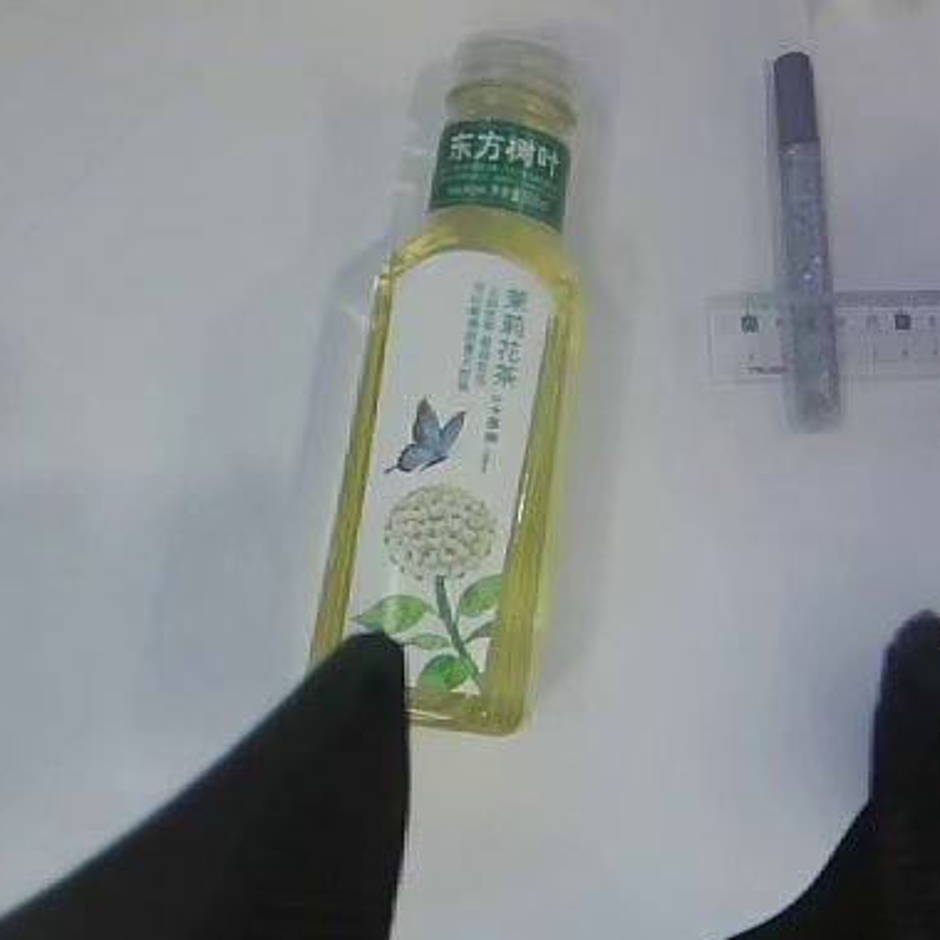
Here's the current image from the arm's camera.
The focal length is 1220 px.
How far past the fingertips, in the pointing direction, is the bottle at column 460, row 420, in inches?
about 7.8 in
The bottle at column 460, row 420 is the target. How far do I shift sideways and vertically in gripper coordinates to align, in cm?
left by 4.7 cm, down by 5.0 cm
